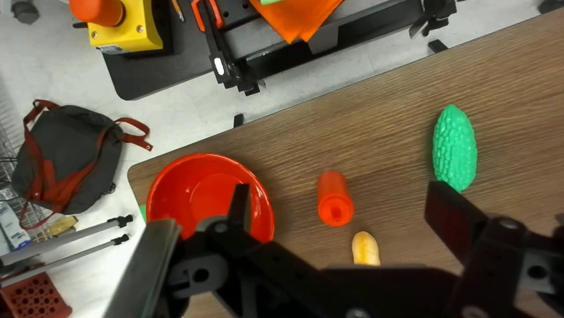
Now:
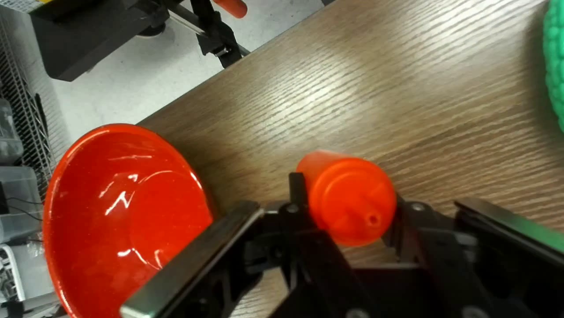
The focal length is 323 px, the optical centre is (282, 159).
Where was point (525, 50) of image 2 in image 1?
[429, 138]
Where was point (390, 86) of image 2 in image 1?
[366, 145]
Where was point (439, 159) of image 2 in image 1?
[386, 185]
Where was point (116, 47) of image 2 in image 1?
[178, 84]
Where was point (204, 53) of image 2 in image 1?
[240, 92]
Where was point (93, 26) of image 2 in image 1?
[164, 70]
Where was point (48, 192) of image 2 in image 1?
[150, 192]
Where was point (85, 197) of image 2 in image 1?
[168, 193]
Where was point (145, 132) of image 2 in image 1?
[233, 164]
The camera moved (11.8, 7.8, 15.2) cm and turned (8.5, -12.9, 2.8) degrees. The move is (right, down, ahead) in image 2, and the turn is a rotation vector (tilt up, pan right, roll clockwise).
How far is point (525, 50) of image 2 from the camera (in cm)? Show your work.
Match in image 1: (429, 138)
Lens distortion: small
Corrected for the turn = (429, 138) rotated by (-8.5, 12.9, -2.8) degrees = (528, 176)
Disparity in y = 176 - 50 = 126 px
Pixels from centre = 176 - 159 = 17 px
Depth = (focal length * move down - pixels from centre * move ahead) / disparity = (323 * 7.8 - 17 * 15.2) / 126 = (2519.4 - 258.4) / 126 = 2261 / 126 = 17.9 cm
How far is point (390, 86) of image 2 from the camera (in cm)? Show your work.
Match in image 1: (366, 145)
Lens distortion: small
Corrected for the turn = (366, 145) rotated by (-8.5, 12.9, -2.8) degrees = (451, 188)
Disparity in y = 188 - 86 = 102 px
Pixels from centre = 188 - 159 = 29 px
Depth = (focal length * move down - pixels from centre * move ahead) / disparity = (323 * 7.8 - 29 * 15.2) / 102 = (2519.4 - 440.8) / 102 = 2078.6 / 102 = 20.4 cm
